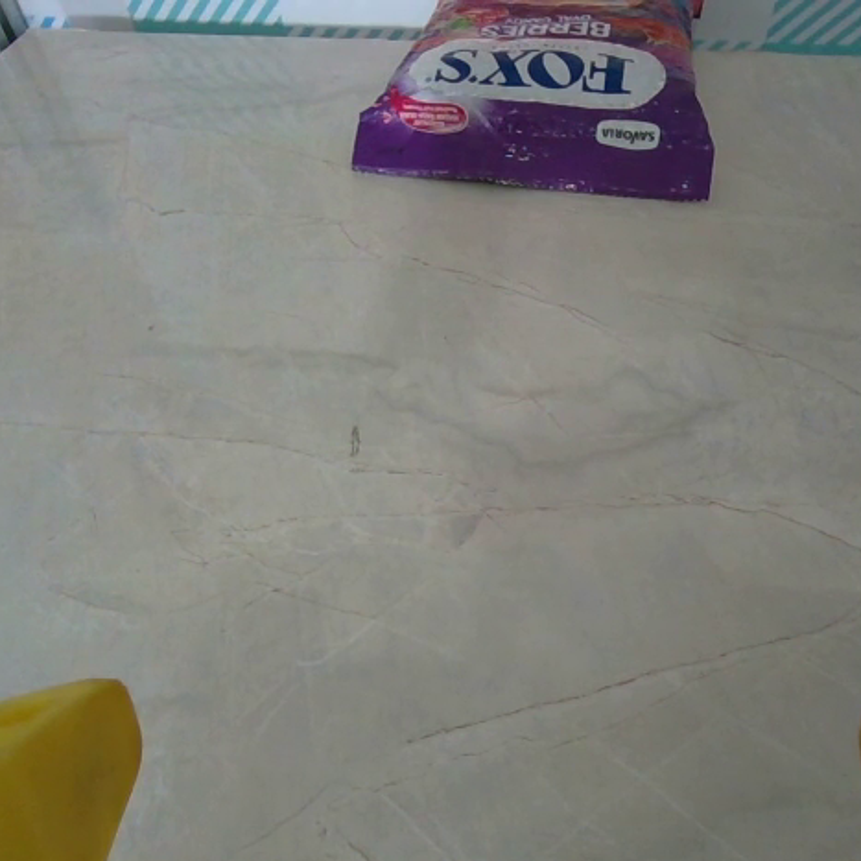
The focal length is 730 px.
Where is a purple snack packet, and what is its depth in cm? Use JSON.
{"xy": [535, 93], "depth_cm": 27.6}
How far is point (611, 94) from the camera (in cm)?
27.4
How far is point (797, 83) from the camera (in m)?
0.341
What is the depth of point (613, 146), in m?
0.271
